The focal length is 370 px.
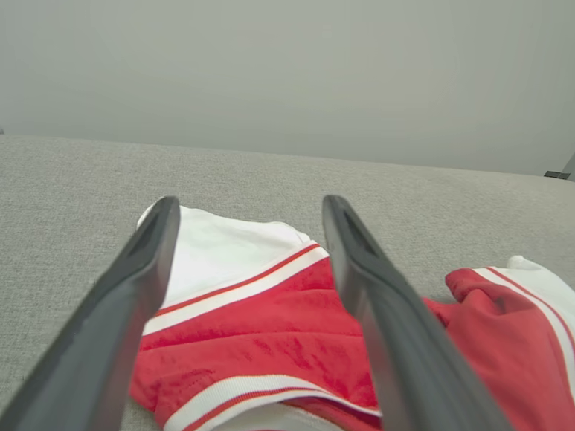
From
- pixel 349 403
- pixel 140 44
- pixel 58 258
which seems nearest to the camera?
pixel 349 403

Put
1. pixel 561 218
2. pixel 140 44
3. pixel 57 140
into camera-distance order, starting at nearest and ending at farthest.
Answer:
pixel 57 140 < pixel 561 218 < pixel 140 44

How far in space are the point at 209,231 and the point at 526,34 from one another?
0.681 meters

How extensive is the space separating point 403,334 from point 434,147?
2.515ft

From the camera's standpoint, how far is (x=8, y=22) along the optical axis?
492 mm

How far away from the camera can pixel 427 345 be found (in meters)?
0.069

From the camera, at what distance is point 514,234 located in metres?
0.419

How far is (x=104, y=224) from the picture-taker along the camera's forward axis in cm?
27.8

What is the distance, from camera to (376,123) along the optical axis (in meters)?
0.713

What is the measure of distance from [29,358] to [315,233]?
0.756ft

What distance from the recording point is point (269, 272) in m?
0.270

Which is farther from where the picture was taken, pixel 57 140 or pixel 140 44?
pixel 140 44

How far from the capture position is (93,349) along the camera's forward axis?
0.199ft

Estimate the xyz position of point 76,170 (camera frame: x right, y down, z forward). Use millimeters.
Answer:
(-209, -44, 334)

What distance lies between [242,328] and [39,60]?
599mm

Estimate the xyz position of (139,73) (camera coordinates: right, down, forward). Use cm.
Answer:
(-25.4, -24.5, 58.0)

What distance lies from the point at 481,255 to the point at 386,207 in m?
0.095

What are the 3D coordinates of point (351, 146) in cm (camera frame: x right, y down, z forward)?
(12.5, -14.0, 73.7)

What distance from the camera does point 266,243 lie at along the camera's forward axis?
29.0 cm

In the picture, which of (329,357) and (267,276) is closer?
(329,357)

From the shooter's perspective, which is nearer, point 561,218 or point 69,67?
point 561,218

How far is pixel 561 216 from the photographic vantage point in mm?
495

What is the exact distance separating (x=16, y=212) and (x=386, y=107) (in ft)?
2.036
